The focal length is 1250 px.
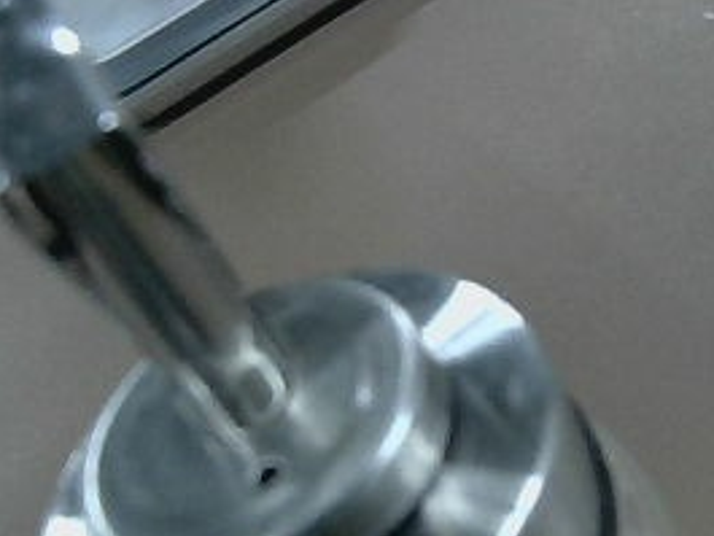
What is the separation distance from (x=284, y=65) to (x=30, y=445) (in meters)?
0.193

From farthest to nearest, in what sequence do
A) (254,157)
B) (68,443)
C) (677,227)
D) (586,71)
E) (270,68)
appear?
(270,68), (254,157), (586,71), (68,443), (677,227)

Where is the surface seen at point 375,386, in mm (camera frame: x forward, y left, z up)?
(105, -2, -10)

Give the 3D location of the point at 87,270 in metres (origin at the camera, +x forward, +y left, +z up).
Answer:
(0.093, 0.020, 0.000)

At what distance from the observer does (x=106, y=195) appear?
9.0 centimetres

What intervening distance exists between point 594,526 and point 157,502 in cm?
3.8

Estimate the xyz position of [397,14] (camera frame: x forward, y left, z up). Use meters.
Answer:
(0.511, -0.017, 0.102)

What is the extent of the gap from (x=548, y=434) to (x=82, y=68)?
0.048m

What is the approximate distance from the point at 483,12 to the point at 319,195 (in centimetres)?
10.5

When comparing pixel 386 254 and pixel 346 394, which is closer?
pixel 346 394

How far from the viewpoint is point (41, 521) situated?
379 mm

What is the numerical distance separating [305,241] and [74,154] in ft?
1.109

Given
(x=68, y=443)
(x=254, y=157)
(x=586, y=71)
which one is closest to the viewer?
(x=68, y=443)

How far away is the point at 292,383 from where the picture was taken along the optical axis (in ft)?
0.348

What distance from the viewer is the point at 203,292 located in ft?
0.322

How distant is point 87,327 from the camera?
1.452 ft

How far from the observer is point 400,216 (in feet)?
1.357

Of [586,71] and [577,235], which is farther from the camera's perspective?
[586,71]

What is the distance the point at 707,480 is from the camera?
0.945ft

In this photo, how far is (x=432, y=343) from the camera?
0.112 meters

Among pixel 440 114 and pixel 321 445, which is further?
pixel 440 114

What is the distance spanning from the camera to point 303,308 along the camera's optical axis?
0.370 feet

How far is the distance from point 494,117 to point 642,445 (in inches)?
6.34
